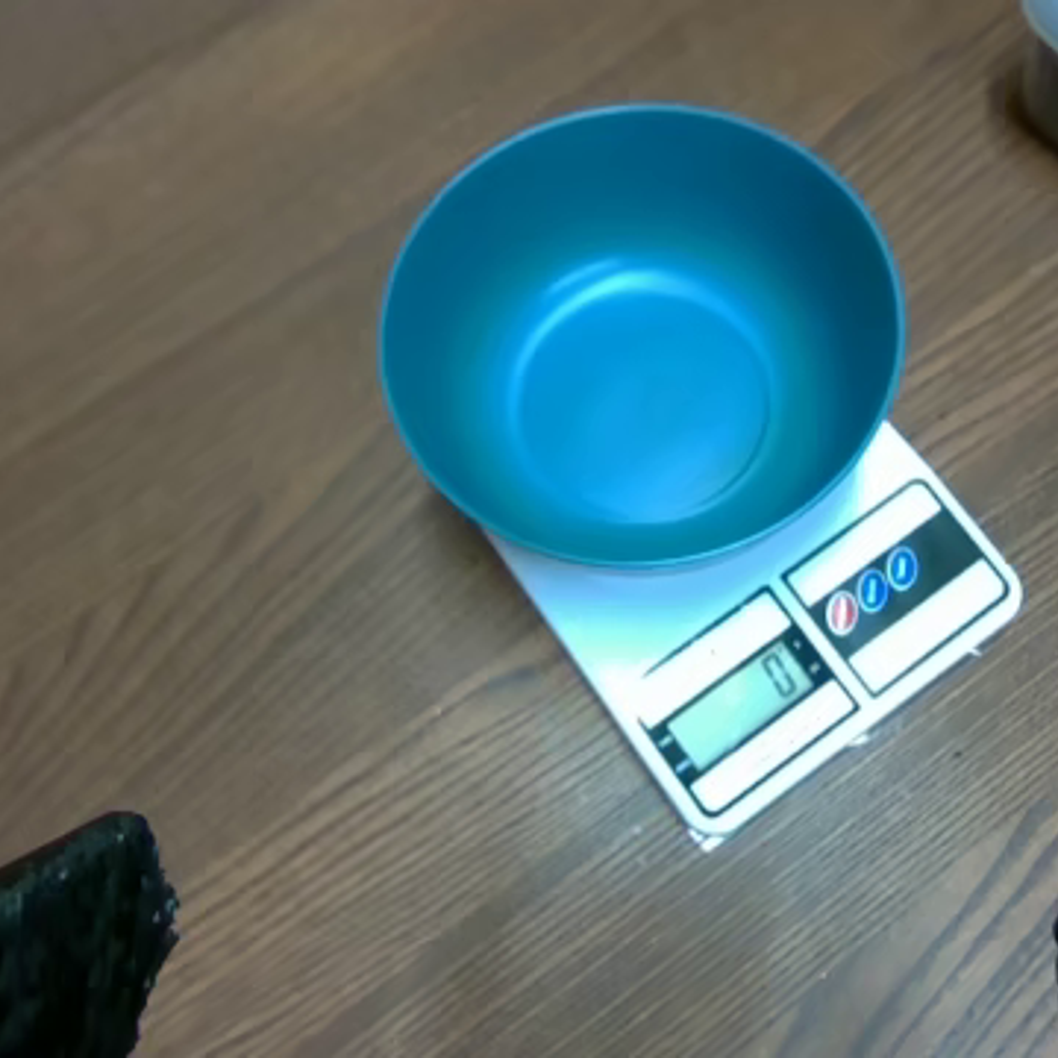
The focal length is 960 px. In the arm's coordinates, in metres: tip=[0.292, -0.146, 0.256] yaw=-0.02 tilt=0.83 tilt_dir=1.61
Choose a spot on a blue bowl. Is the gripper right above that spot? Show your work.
Blue bowl: at (645, 307)
Going straight down, the gripper lands at: (674, 895)
Offset right in the picture: about -0.008 m
Offset up in the picture: about 0.219 m
Picture right, in the arm's axes = (cos(yaw), sin(yaw)) = (cos(-0.02), sin(-0.02)) = (1.000, -0.020)
Picture up, in the arm's axes = (-sin(yaw), cos(yaw)) = (0.020, 1.000)
Move = offset right * picture right + offset up * picture up = -0.008 * (1.000, -0.020) + 0.219 * (0.020, 1.000) = (-0.004, 0.219) m
Target = tip + move = (0.292, -0.146) + (-0.004, 0.219) = (0.288, 0.073) m
Length of the move = sqrt((-0.004)^2 + 0.219^2) = 0.219 m
Lined up (within 0.02 m)? 0.219 >= 0.02, so no
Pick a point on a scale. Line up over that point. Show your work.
Scale: at (750, 656)
Going straight down, the gripper lands at: (674, 895)
Offset right in the picture: about 0.029 m
Offset up in the picture: about 0.082 m
Picture right, in the arm's axes = (cos(yaw), sin(yaw)) = (cos(-0.02), sin(-0.02)) = (1.000, -0.020)
Picture up, in the arm's axes = (-sin(yaw), cos(yaw)) = (0.020, 1.000)
Move = offset right * picture right + offset up * picture up = 0.029 * (1.000, -0.020) + 0.082 * (0.020, 1.000) = (0.031, 0.081) m
Target = tip + move = (0.292, -0.146) + (0.031, 0.081) = (0.323, -0.065) m
Length of the move = sqrt(0.031^2 + 0.081^2) = 0.087 m
Lined up before moving (within 0.02 m)? 0.087 >= 0.02, so no
